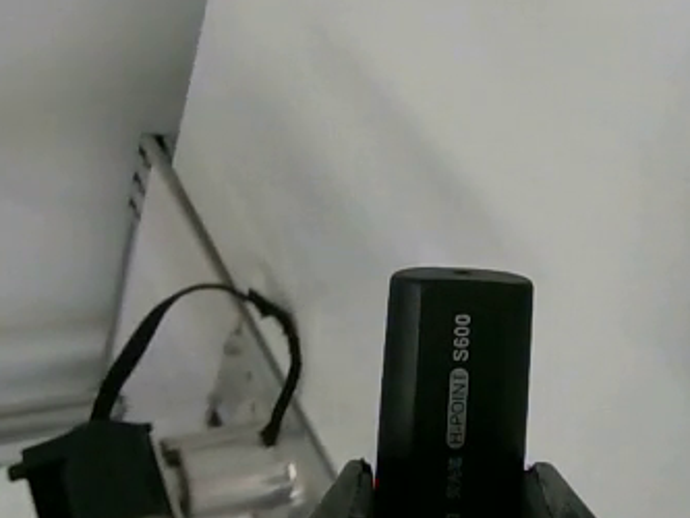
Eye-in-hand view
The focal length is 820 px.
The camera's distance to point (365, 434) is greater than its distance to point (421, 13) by 7.4 cm.
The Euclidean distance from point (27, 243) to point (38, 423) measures 23.9 cm.
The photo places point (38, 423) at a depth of 96.3 cm.
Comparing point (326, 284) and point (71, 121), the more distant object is point (71, 121).
